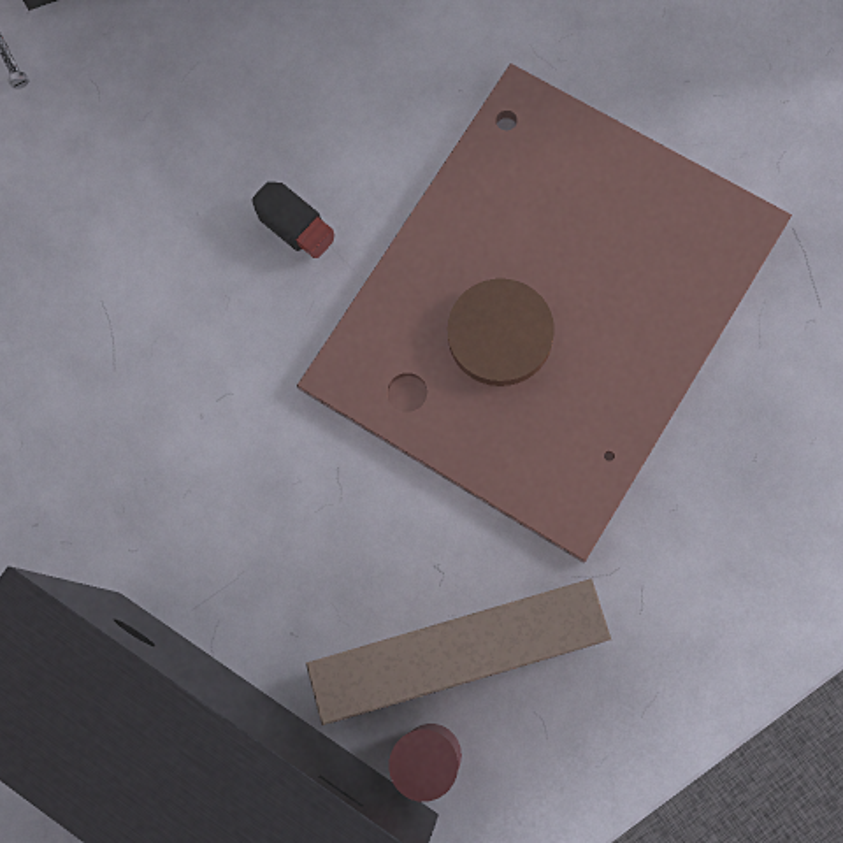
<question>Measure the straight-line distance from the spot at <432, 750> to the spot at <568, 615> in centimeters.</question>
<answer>7 cm.</answer>
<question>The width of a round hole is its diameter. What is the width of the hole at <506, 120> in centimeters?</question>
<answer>1 cm.</answer>
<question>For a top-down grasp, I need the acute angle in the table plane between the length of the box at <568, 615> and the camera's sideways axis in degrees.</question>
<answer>16°.</answer>
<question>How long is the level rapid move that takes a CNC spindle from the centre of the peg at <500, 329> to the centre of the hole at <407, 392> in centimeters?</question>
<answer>5 cm.</answer>
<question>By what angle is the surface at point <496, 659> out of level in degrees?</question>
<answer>0°.</answer>
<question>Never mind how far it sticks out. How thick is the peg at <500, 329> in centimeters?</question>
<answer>5 cm.</answer>
